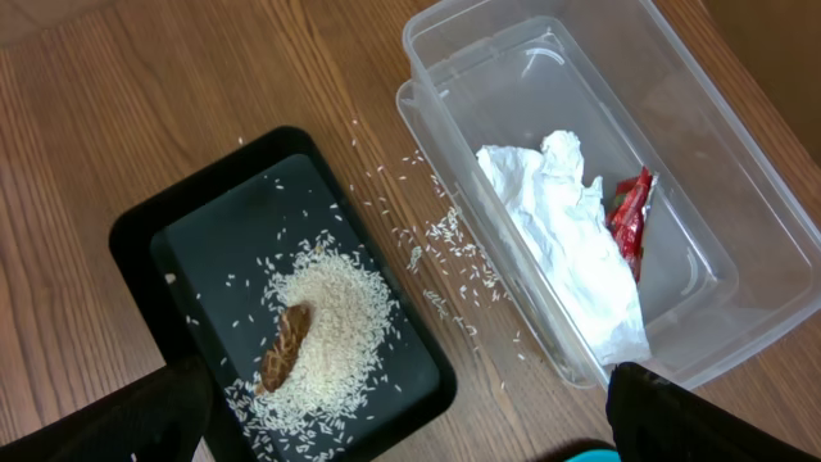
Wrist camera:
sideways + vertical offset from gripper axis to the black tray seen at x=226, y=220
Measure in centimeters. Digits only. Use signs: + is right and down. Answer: (-16.9, 8.5)
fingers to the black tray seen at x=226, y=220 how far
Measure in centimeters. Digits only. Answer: 33.4
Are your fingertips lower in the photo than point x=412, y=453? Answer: no
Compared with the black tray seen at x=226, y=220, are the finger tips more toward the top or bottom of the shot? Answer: bottom
